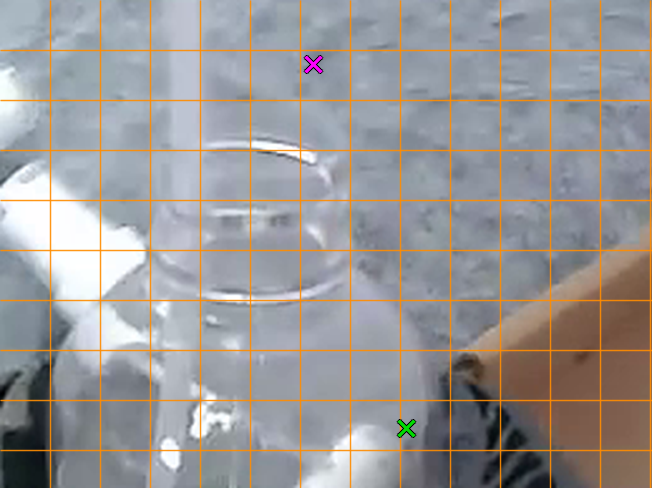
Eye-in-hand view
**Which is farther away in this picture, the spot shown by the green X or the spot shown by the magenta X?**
spot shown by the magenta X

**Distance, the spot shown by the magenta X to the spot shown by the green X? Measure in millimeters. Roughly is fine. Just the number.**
249

